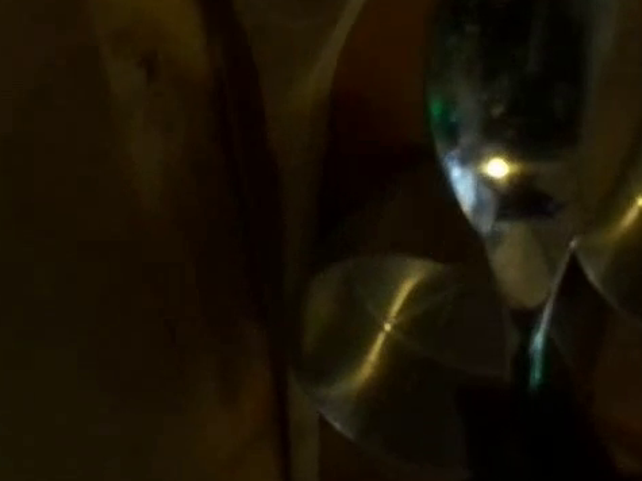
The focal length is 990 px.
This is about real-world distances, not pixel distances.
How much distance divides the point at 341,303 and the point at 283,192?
0.125 feet

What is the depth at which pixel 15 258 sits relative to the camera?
24.9 centimetres

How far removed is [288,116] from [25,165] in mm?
72

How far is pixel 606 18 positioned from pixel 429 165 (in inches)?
5.04

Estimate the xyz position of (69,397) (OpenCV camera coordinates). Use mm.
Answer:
(-71, 45, 280)

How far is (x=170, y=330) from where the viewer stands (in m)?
0.311

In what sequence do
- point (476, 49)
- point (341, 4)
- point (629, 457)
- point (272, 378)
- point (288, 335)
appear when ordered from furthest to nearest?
point (272, 378) > point (629, 457) > point (288, 335) > point (341, 4) > point (476, 49)

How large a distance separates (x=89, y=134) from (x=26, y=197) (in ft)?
0.080

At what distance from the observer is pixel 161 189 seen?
0.287 m

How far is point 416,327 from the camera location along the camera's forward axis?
0.300 meters

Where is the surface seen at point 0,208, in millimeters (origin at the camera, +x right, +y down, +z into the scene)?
(-77, -7, 241)

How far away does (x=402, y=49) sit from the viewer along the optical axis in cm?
25.7

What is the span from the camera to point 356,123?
0.911ft

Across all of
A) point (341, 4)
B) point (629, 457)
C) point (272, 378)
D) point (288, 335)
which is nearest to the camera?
point (341, 4)

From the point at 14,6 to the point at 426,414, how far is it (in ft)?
0.523

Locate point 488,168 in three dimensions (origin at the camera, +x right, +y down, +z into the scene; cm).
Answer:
(2.5, -1.1, 14.8)

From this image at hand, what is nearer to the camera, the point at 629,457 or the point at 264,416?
the point at 629,457

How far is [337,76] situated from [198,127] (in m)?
0.046

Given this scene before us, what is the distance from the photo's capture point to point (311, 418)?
1.219 ft

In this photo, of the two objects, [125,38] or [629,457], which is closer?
[125,38]

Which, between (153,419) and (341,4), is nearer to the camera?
(341,4)

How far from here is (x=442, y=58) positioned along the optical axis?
0.150 meters

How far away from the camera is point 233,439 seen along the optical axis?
0.361 metres
